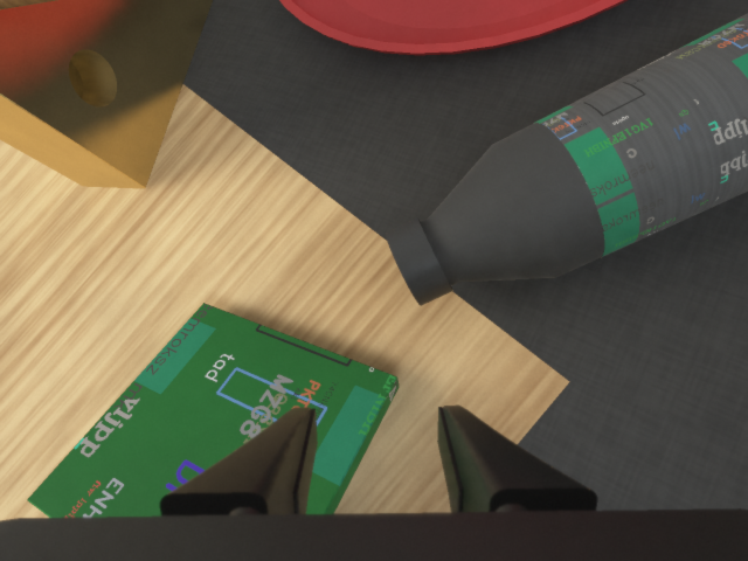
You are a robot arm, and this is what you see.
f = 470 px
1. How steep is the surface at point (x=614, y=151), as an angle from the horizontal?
15°.
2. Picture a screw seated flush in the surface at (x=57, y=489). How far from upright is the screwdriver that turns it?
25°.
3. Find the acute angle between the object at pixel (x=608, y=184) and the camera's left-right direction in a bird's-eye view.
21°.
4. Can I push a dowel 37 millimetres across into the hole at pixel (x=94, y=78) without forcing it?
No.
